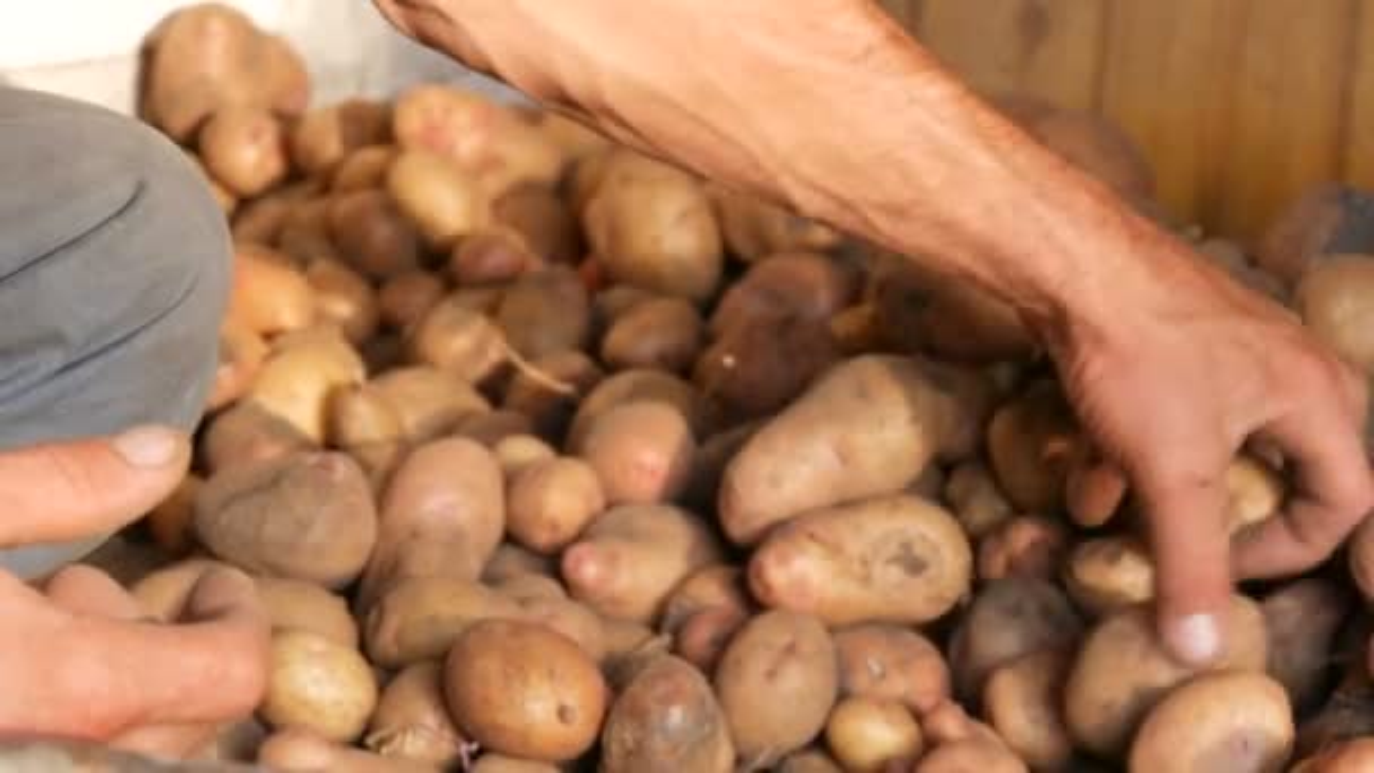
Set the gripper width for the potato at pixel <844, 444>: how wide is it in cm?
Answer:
5 centimeters.
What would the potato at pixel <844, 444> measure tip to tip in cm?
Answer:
11 centimeters.
